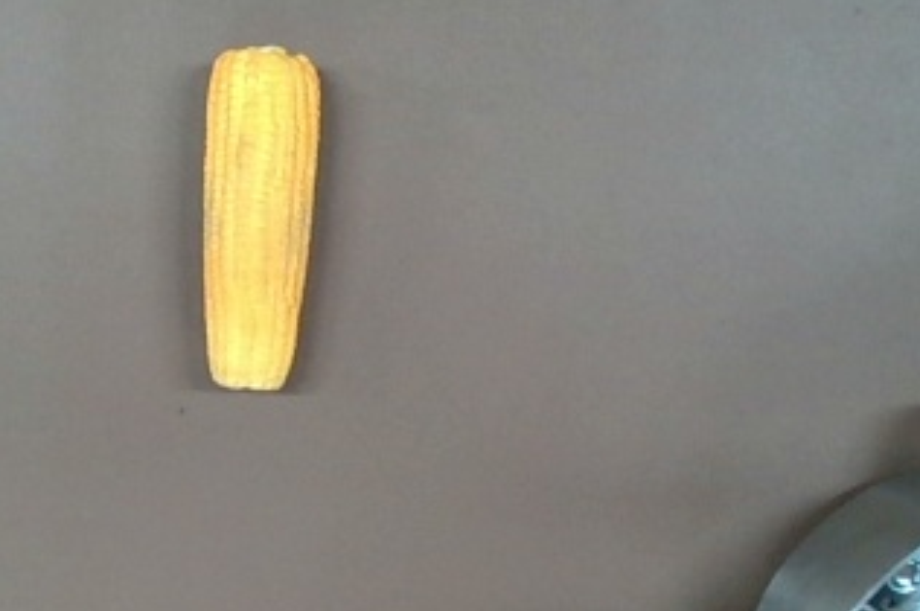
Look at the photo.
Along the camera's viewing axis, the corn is 0.490 m out.
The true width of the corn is 0.047 m.
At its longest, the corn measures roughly 0.151 m.
